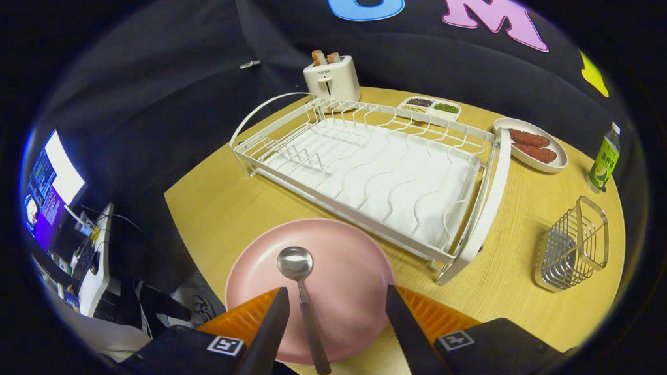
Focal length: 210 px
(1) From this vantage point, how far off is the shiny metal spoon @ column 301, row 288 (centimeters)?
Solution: 20.5cm.
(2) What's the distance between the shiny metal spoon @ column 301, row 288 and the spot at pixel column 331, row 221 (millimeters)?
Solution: 96mm.
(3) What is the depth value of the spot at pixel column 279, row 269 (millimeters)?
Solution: 228mm.
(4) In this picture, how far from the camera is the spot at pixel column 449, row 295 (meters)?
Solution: 0.176m.
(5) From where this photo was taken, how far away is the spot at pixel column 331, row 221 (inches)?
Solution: 9.8in.
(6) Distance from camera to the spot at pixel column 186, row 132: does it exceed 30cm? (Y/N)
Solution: Y.
